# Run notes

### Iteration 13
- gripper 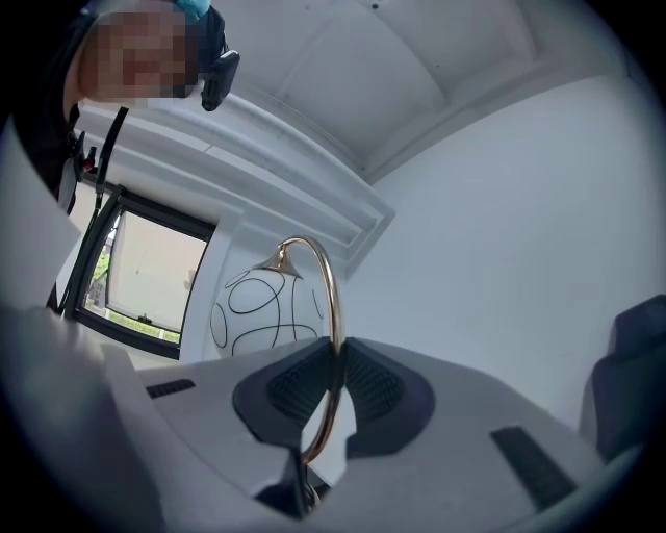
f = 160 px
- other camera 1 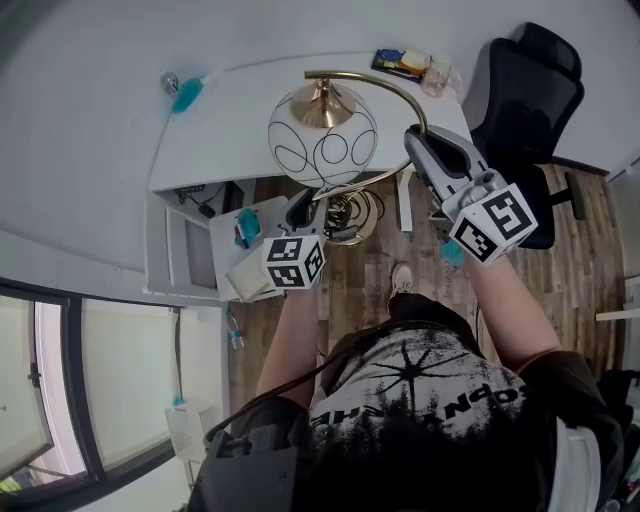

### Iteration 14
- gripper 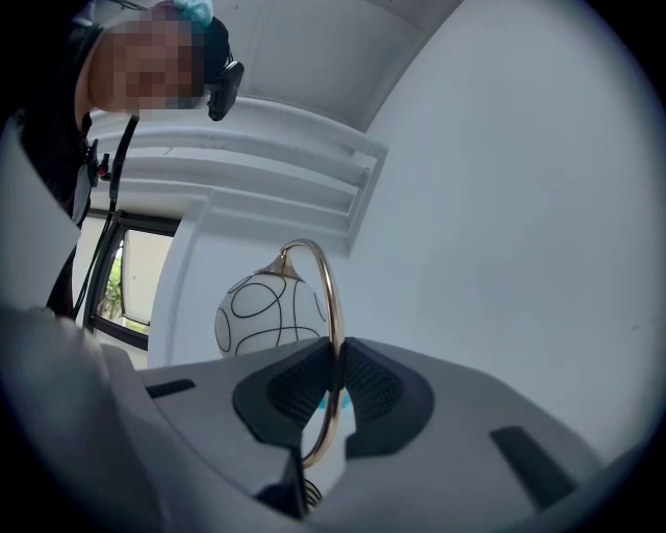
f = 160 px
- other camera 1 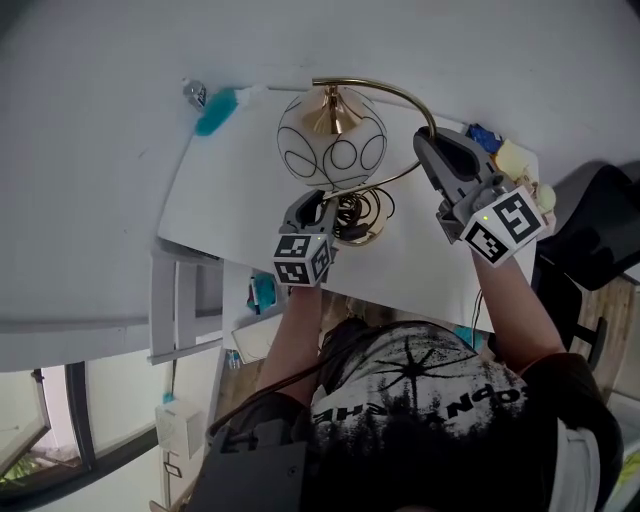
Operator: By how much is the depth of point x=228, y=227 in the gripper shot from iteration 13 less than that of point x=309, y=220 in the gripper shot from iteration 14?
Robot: 19.1 centimetres.
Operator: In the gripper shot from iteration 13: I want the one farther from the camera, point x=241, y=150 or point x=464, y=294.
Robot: Point x=241, y=150.
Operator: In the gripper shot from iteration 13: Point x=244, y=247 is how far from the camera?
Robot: Approx. 86.6 centimetres.
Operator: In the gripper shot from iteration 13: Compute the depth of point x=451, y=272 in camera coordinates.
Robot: Approx. 65.8 centimetres.
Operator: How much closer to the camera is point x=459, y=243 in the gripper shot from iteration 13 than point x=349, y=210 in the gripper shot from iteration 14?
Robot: 41.8 centimetres.
